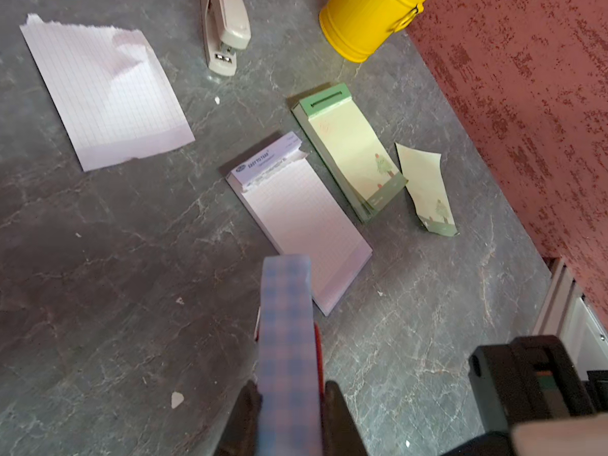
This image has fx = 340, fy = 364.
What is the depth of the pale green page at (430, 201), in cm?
46.0
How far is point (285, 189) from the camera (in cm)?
33.0
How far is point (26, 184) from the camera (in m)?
0.22
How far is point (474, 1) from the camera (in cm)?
59.3
